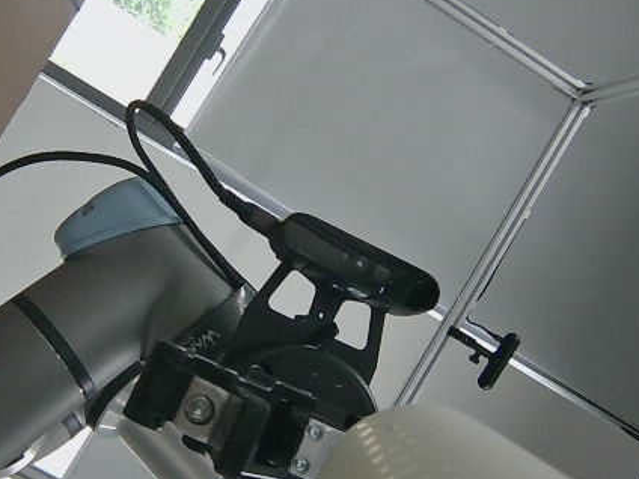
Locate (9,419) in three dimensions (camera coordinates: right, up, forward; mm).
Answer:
(-177, -103, 392)

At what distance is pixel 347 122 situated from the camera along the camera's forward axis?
8.578ft

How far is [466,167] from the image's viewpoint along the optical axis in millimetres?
2699

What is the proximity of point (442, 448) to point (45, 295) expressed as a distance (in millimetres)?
332

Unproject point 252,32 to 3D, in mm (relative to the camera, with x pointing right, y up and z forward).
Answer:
(-247, 762, 2560)

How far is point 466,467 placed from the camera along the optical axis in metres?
0.147

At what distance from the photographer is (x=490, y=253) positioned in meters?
1.387

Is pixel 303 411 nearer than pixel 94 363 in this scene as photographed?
Yes

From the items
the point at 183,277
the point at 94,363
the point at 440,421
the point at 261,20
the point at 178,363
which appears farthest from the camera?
the point at 261,20

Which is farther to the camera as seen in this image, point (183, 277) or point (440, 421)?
point (183, 277)

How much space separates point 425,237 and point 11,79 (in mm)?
1822

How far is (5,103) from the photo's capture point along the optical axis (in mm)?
1135

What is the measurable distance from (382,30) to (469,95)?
1.357 ft

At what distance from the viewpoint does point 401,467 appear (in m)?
0.154

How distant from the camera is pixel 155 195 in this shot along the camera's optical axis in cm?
49.1

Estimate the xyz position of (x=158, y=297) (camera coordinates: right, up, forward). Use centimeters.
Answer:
(-10.5, -3.8, 45.1)

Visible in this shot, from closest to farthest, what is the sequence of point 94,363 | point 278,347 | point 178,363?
1. point 178,363
2. point 278,347
3. point 94,363

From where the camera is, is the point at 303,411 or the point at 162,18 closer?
the point at 303,411

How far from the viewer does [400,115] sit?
2651 millimetres

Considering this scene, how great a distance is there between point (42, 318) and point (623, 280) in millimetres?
2814

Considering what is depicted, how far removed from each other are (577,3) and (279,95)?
1.266 meters

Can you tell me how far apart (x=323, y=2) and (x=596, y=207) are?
1337 mm

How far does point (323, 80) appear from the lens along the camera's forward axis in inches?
102.31
